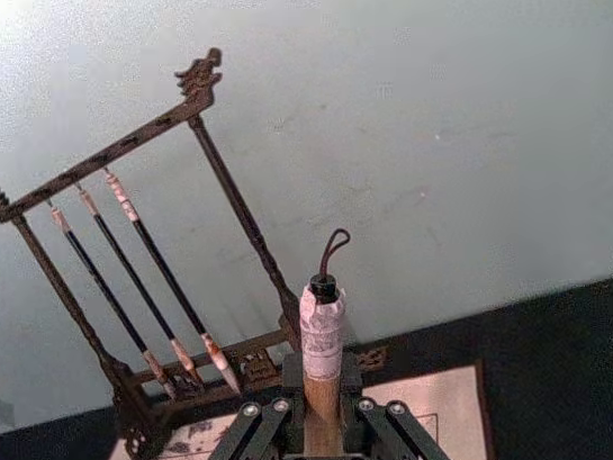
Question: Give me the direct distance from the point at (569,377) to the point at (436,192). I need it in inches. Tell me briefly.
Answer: My estimate is 8.2 inches.

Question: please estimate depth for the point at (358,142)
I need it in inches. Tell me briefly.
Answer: Its depth is about 18.6 inches.

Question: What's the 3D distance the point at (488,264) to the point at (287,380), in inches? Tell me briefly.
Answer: I get 15.9 inches.

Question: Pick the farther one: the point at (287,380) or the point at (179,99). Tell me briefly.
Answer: Probably the point at (179,99).

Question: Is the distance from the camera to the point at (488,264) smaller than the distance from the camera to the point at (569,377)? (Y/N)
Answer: N

